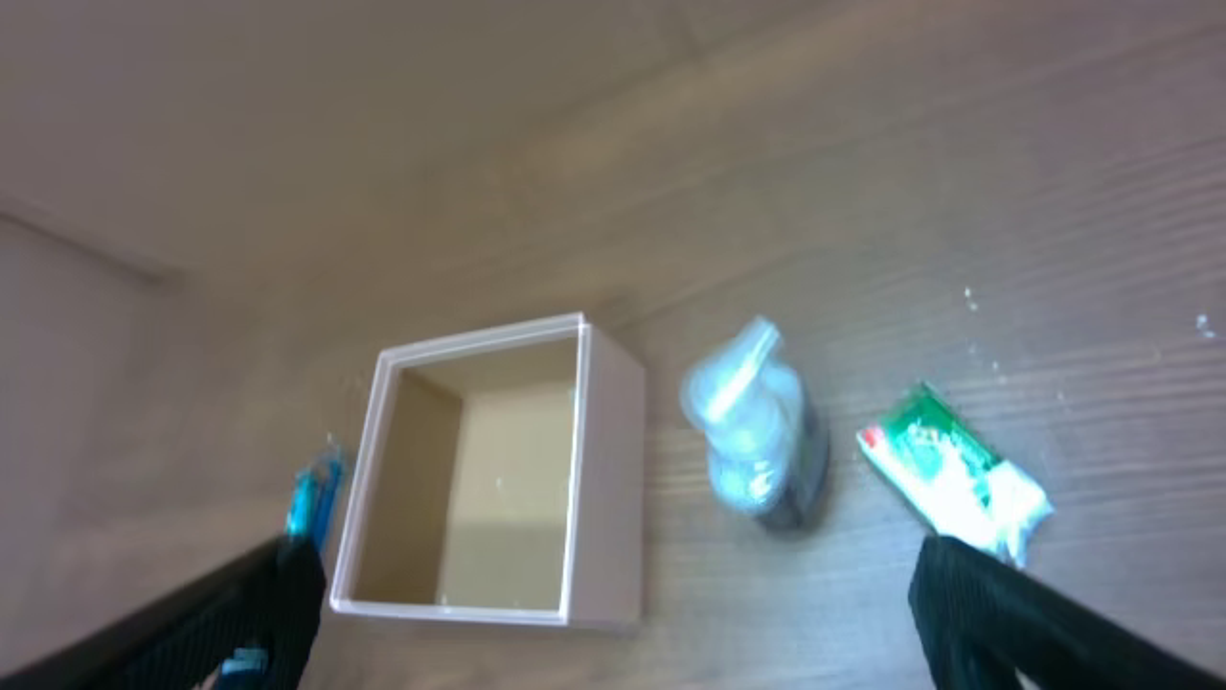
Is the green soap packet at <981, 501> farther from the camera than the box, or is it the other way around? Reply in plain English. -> The box.
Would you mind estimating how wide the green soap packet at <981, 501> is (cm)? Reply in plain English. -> That'd be about 5.3 cm.
